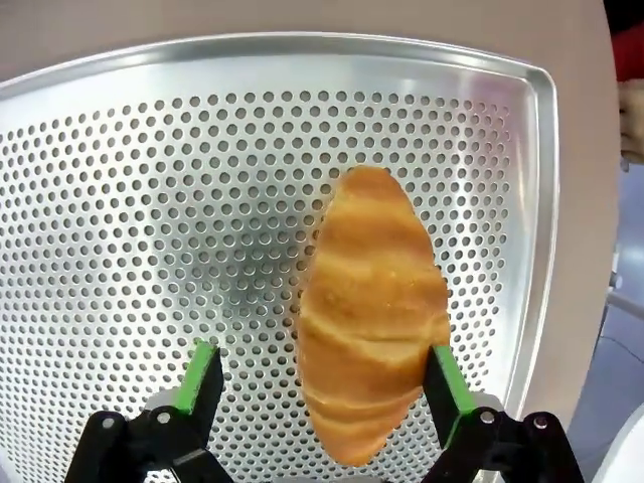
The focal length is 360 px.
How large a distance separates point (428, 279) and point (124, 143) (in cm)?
14.3

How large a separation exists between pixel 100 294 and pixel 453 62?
0.677ft

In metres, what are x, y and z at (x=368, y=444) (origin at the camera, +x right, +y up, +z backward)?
(0.021, -0.091, -0.152)

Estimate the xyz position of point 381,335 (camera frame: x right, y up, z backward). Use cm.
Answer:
(2.2, -3.2, -13.2)

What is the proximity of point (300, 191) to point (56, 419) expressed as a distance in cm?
20.2

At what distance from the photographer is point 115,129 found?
140mm

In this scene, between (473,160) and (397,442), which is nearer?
(473,160)

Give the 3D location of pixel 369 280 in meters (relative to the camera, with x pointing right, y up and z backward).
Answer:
(0.017, -0.011, -0.132)

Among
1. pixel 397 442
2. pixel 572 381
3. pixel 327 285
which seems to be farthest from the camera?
pixel 572 381

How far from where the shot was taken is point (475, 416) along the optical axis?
0.288 feet

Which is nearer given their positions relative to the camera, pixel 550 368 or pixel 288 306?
pixel 288 306

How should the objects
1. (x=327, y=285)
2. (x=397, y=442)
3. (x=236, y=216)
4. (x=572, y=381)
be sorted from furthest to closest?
(x=572, y=381)
(x=397, y=442)
(x=236, y=216)
(x=327, y=285)

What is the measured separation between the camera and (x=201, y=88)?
0.466 ft

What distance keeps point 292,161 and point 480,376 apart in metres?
0.165

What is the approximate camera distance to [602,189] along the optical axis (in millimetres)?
189

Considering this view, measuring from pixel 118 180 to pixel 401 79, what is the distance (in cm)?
13.8

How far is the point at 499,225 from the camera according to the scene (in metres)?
0.179

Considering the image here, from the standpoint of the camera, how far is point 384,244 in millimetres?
134

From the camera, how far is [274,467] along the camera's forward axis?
0.192 m

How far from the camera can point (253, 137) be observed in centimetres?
15.0

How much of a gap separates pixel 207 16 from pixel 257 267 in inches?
4.70

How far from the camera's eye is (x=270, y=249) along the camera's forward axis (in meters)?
0.163

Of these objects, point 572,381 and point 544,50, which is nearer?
point 544,50
